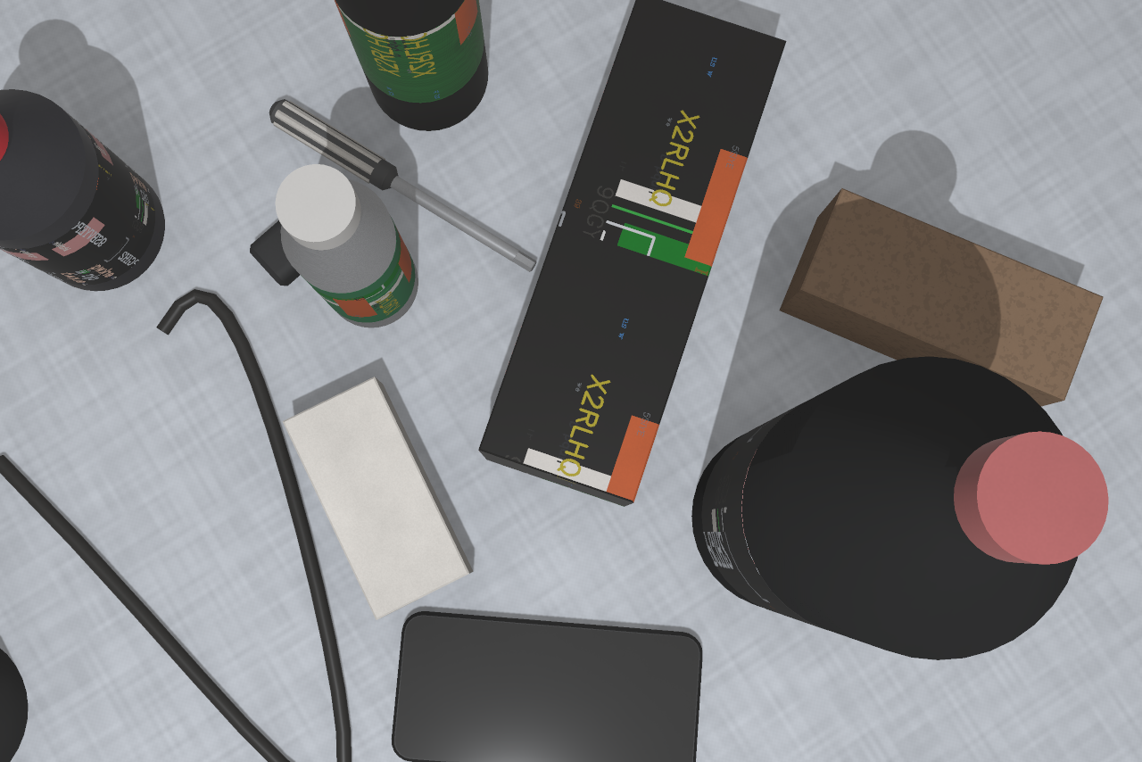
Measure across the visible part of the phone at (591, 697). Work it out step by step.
Real span ≈ 14.0 cm
Edges: (397, 685), (698, 704)
Apparent span = √((698 - 397)² + (704 - 685)²) = 302 px
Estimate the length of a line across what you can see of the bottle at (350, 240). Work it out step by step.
Real span ≈ 4.4 cm
Edges: (307, 281), (386, 207)
Apparent span = √((386 - 307)² + (281 - 207)²) = 108 px
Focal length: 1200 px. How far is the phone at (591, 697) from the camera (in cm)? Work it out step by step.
Distance = focal length × real span / apparent span = 1200 × 14.0 / 302 = 55.6 cm
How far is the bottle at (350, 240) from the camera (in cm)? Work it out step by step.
Distance = focal length × real span / apparent span = 1200 × 4.4 / 108 = 48.9 cm
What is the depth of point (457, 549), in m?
0.55
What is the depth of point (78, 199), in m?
0.49
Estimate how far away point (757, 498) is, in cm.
39.7
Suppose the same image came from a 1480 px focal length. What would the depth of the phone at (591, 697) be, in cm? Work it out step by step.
Distance = focal length × real span / apparent span = 1480 × 14.0 / 302 = 68.6 cm
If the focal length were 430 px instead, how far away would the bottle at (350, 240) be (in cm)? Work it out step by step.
Distance = focal length × real span / apparent span = 430 × 4.4 / 108 = 17.5 cm
